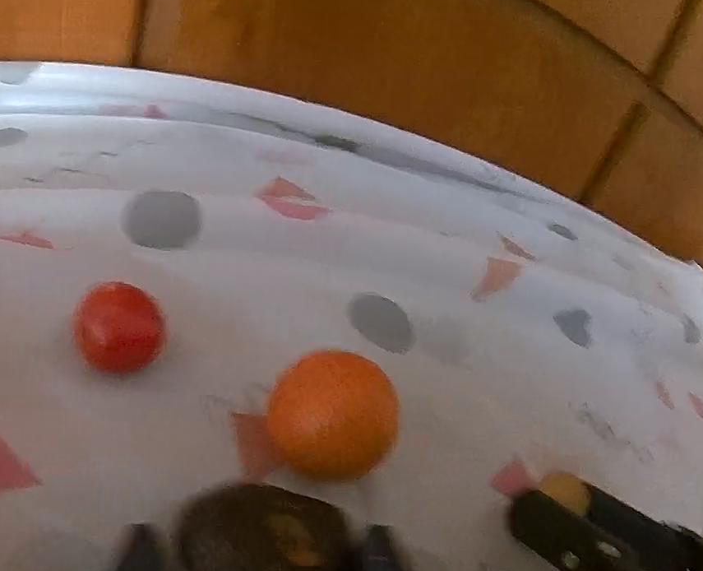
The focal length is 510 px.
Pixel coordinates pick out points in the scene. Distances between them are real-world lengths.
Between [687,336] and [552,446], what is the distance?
0.21 metres

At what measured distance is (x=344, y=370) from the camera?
0.14 metres

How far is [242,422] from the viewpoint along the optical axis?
150mm

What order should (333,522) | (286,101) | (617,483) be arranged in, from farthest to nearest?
(286,101) → (617,483) → (333,522)

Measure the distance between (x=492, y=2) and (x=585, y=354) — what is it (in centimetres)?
24.8

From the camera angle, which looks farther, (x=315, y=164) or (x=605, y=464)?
(x=315, y=164)

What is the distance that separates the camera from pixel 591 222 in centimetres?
42.3

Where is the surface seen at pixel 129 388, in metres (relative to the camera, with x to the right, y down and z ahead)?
(-0.067, 0.030, 0.140)

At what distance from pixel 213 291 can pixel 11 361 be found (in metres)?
0.08

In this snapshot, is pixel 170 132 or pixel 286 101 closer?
pixel 170 132

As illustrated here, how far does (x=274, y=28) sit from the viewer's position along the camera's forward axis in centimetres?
30.6

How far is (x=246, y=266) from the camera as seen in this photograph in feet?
0.67

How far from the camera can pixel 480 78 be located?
1.163ft

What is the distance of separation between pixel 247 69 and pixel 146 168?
0.13 metres

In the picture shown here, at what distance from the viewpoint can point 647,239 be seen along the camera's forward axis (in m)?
0.48

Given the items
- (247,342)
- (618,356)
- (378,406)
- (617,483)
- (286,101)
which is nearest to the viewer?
(378,406)

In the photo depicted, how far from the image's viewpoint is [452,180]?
1.212 feet

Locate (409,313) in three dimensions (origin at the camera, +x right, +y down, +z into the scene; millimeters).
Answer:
(26, 12, 227)

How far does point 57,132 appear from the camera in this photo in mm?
244

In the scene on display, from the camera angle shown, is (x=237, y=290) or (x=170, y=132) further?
(x=170, y=132)

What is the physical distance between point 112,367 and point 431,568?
0.12 metres

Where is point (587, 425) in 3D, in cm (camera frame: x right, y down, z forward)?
(12.1, 6.2, 22.7)

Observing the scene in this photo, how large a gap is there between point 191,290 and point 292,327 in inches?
1.59
